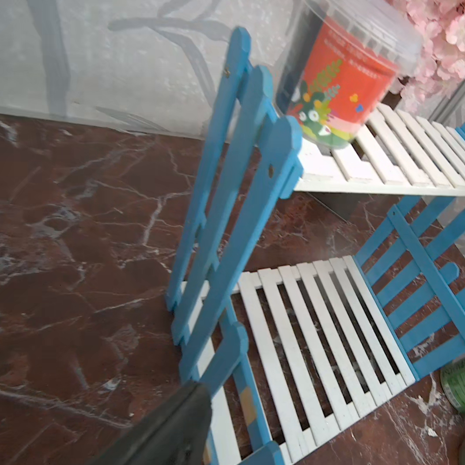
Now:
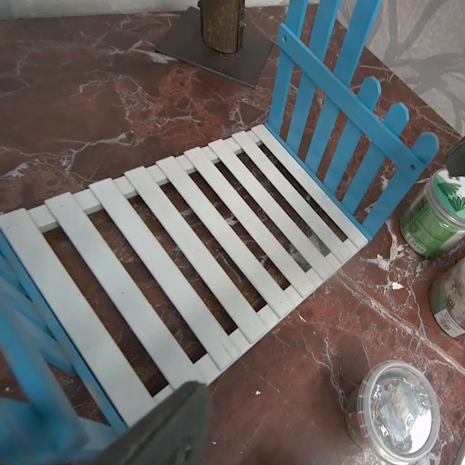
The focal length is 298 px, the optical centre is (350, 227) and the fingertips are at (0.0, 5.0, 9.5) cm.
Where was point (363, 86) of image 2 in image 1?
[445, 266]
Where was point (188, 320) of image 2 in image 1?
[277, 406]
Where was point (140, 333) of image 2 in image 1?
[244, 405]
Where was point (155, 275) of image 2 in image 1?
[261, 357]
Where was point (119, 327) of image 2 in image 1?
[233, 395]
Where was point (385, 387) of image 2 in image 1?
out of view
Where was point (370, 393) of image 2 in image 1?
out of view
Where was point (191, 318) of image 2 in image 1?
[280, 405]
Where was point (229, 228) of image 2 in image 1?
[315, 333]
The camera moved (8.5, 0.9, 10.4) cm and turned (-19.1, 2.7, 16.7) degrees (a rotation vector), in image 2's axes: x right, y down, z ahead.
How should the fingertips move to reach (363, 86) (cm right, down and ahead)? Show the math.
Match in image 1: (445, 266)
Lens distortion: small
Corrected for the turn = (445, 266) rotated by (19.1, -2.7, -16.7) degrees = (425, 139)
Parallax in x = 425 − 363 = 62 px
Pixels from centre = 425 − 350 = 75 px
Depth = (focal length × move right − pixels from centre × move ahead) ÷ parallax = (298 × 8.5 − 75 × 10.4) ÷ 62 = (2533 − 780) ÷ 62 = 1753 ÷ 62 = 28.3 cm
Right of the camera ≈ 1.2 cm
Down from the camera ≈ -12.5 cm
Offset = (right, down, depth) − fingertips = (1.2, -12.5, 28.3) − (0.0, 5.0, 9.5) = (1.2, -17.5, 18.8) cm
Between the fingers? no
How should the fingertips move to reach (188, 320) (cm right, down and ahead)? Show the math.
Match in image 1: (277, 406)
Lens distortion: small
Corrected for the turn = (277, 406) rotated by (19.1, -2.7, -16.7) degrees = (307, 305)
Parallax in x = 307 − 188 = 119 px
Pixels from centre = 307 − 350 = -43 px
Depth = (focal length × move right − pixels from centre × move ahead) ÷ parallax = (298 × 8.5 − (-43) × 10.4) ÷ 119 = (2533 − (-447.2)) ÷ 119 = 2980.2 ÷ 119 = 25.0 cm
Right of the camera ≈ -13.6 cm
Down from the camera ≈ 7.3 cm
Offset = (right, down, depth) − fingertips = (-13.6, 7.3, 25.0) − (0.0, 5.0, 9.5) = (-13.6, 2.3, 15.5) cm
Between the fingers? no
